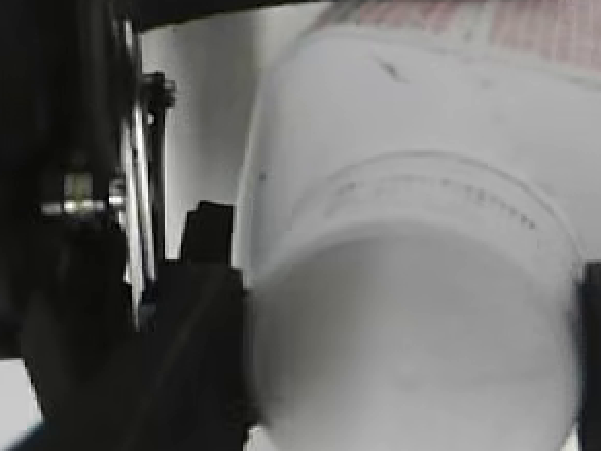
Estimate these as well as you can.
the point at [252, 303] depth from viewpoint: 0.112 m
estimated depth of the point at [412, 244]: 0.103 m
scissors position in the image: not visible
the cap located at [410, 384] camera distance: 0.108 m
